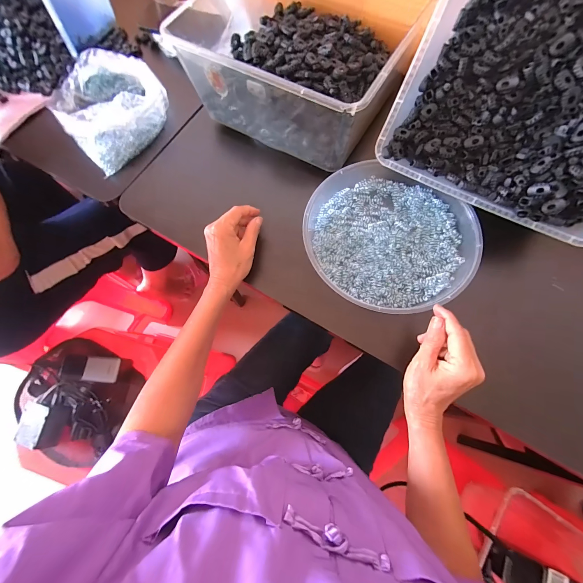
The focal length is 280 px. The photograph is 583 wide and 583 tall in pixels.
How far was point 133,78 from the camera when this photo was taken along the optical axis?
20.62 inches

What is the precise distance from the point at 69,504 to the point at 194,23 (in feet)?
1.964

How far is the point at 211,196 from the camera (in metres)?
0.601

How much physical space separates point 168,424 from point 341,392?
370 mm

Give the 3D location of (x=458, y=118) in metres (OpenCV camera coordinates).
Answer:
(0.224, -0.233, 0.380)

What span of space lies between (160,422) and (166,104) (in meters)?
0.538

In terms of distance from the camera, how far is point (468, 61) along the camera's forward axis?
1.172ft

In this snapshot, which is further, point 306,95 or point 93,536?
point 306,95

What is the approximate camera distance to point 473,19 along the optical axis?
35.5cm

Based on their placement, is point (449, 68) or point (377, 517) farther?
point (449, 68)

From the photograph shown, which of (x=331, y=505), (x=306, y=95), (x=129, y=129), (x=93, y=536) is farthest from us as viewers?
(x=129, y=129)

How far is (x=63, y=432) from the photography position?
58.3 centimetres

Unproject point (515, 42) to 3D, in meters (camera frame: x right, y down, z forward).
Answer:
(0.267, -0.297, 0.338)

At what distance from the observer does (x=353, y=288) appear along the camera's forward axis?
1.275ft

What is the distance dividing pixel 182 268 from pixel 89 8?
0.653 m

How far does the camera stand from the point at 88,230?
72.6 cm

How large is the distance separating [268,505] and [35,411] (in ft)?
2.083

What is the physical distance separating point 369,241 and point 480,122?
0.202 m

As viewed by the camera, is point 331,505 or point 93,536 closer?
point 93,536

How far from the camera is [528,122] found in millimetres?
358

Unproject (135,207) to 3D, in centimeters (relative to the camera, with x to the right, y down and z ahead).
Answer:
(-27.0, -14.6, 48.7)

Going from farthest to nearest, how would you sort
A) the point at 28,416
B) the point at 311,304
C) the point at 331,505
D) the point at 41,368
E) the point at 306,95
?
the point at 41,368
the point at 28,416
the point at 311,304
the point at 306,95
the point at 331,505

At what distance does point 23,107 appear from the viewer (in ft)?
1.789
